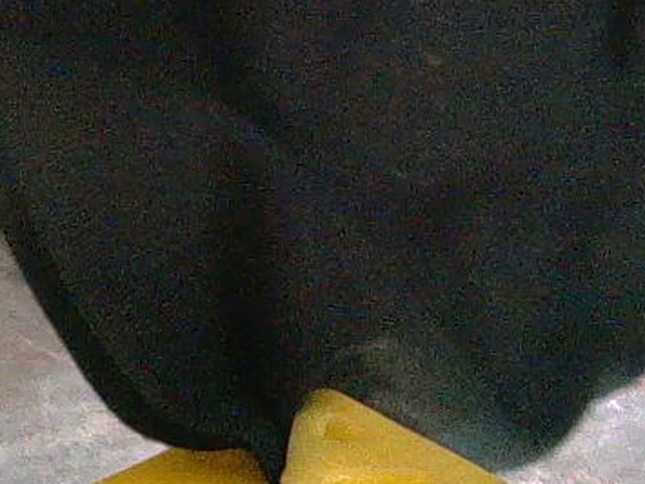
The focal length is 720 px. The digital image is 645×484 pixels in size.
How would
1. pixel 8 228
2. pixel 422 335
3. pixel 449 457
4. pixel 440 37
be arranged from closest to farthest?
pixel 449 457 → pixel 8 228 → pixel 440 37 → pixel 422 335

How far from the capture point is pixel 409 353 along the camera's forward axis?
0.149m

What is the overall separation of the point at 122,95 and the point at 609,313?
125mm

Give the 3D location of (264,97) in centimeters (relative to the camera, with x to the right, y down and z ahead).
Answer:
(-0.9, -2.3, 11.0)

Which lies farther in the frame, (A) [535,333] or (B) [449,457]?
(A) [535,333]

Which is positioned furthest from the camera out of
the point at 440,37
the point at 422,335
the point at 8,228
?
the point at 422,335

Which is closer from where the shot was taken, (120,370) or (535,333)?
(120,370)

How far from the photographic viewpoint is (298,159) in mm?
117

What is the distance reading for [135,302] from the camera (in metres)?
0.105

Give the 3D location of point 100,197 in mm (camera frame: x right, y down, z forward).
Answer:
(-32, -6, 100)

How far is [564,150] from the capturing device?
0.150 metres

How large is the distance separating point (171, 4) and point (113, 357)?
5.2 cm

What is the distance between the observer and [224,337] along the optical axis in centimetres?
10.8

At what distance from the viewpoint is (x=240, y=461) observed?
0.079 metres

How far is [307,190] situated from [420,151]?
0.028 m

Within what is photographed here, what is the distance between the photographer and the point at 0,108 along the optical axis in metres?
0.092

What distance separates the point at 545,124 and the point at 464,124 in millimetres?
20

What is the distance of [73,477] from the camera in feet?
0.437

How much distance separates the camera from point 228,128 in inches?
4.14

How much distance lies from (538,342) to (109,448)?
0.313 feet

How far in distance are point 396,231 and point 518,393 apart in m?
0.059

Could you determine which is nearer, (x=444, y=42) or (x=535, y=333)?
(x=444, y=42)

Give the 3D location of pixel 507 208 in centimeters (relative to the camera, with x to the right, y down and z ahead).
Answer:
(3.8, -0.7, 14.9)
